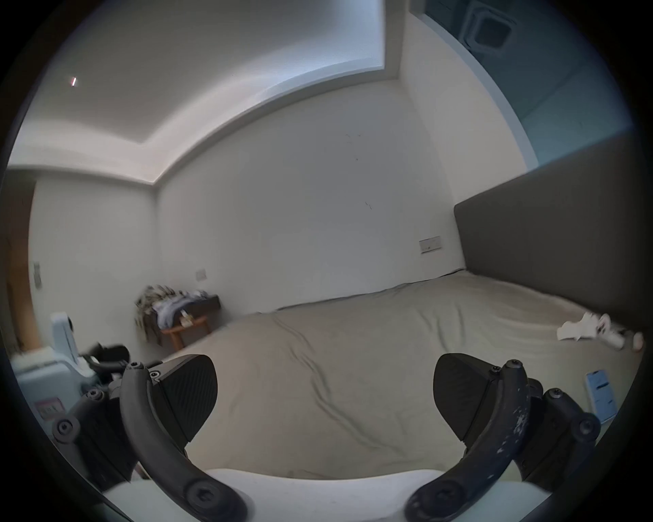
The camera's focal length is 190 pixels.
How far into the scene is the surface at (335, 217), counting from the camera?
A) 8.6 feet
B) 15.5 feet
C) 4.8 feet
C)
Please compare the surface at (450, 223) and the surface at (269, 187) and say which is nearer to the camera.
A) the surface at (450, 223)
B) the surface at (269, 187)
A)
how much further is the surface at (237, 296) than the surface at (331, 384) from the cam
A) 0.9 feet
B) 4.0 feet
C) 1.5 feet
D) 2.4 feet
B)
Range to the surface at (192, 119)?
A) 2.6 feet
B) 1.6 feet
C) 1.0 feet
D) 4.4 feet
D)
